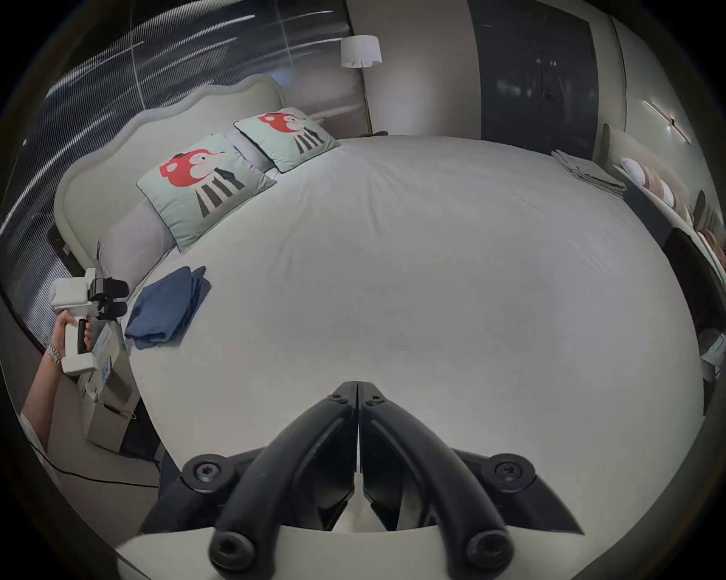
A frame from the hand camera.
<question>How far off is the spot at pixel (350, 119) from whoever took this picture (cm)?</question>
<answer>approx. 182.0 cm</answer>
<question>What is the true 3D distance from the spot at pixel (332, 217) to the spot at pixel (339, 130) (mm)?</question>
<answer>approx. 1979 mm</answer>
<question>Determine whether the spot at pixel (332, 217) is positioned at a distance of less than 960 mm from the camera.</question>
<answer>yes</answer>
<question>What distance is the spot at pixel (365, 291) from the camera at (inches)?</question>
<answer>approx. 10.9 in</answer>
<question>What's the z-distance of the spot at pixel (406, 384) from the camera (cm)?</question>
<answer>approx. 19.1 cm</answer>
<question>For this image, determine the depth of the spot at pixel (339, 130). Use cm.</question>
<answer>approx. 175.5 cm</answer>
